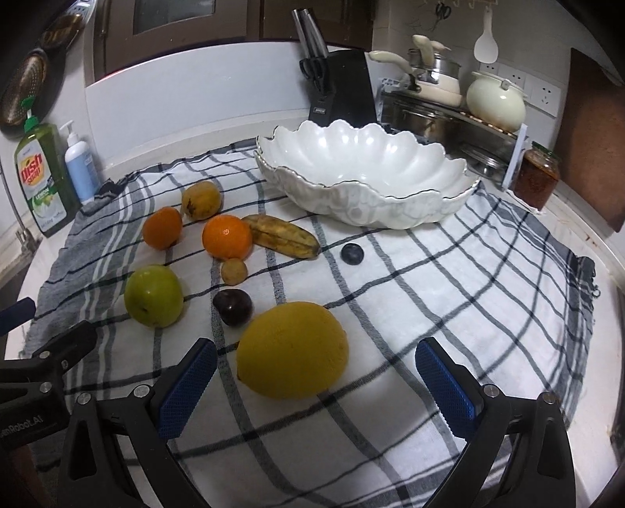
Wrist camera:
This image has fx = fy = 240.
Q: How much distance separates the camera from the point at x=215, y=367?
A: About 10.2 centimetres
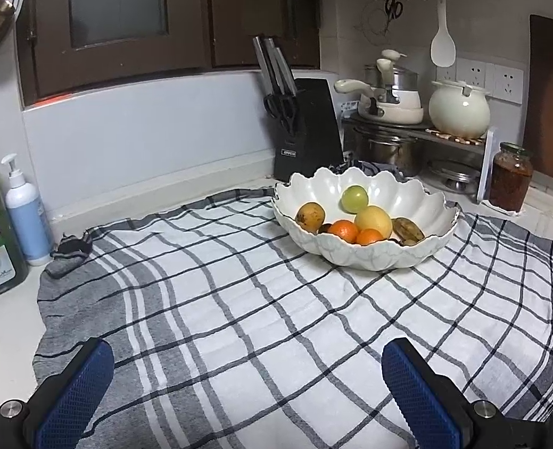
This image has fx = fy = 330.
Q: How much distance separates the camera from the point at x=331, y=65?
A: About 86.1 centimetres
